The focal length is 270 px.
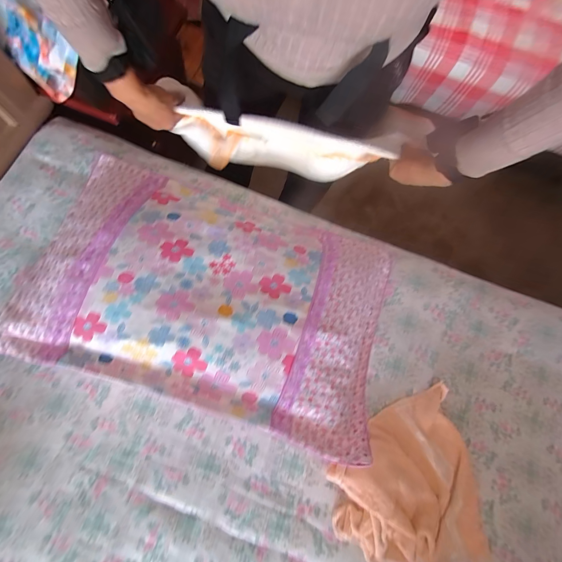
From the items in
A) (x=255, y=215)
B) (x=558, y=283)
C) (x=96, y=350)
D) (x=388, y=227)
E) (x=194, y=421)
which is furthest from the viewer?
(x=558, y=283)

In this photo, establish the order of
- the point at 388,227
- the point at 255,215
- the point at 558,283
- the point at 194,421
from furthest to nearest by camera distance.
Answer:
the point at 558,283 > the point at 388,227 > the point at 255,215 > the point at 194,421

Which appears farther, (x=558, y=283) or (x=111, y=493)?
(x=558, y=283)

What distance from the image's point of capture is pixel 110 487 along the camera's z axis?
18.64 inches

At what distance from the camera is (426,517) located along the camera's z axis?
50.6cm

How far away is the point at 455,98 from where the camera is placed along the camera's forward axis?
107.6cm

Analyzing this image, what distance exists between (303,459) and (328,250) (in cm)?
41.4

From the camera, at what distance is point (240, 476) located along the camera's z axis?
505 mm

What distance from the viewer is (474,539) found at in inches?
20.51

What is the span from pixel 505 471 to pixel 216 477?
55.8 centimetres

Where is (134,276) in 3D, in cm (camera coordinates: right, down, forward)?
(-26.5, -0.8, 47.8)

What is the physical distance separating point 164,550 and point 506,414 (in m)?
0.700

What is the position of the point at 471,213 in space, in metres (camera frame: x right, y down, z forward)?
(0.945, -0.337, 1.425)

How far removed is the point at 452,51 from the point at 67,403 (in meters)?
1.529

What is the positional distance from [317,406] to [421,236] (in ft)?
3.823

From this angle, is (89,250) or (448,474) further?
(448,474)

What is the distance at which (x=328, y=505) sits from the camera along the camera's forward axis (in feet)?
1.697

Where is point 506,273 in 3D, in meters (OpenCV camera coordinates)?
(1.135, -0.041, 1.462)

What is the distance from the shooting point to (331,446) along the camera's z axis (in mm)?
457

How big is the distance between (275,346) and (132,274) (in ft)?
0.940

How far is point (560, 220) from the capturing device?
4.958ft

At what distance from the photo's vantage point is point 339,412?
47.7 centimetres
